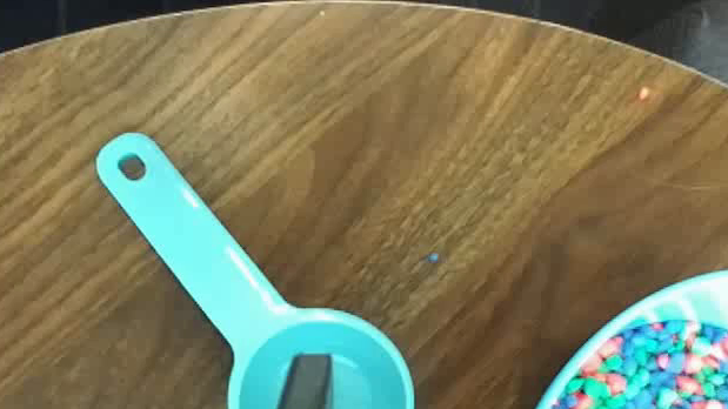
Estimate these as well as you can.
Set the gripper width for the handle seen at (204, 256): how wide is it? Give it in millimetres. Use a full sentence. -> The width across the handle seen at (204, 256) works out to 24 millimetres.
Along the viewing direction, how far away is the handle seen at (204, 256)? Give it in millimetres. Use a full sentence. -> The distance from the camera to the handle seen at (204, 256) is 303 millimetres.
How long do you think the handle seen at (204, 256) is? Give it in millimetres. Use a full sentence. -> The overall length of the handle seen at (204, 256) works out to 87 millimetres.
Depth to the blue measuring cup seen at (272, 329), please. Give it in millimetres. Use a full sentence. -> The depth of the blue measuring cup seen at (272, 329) is 303 millimetres.
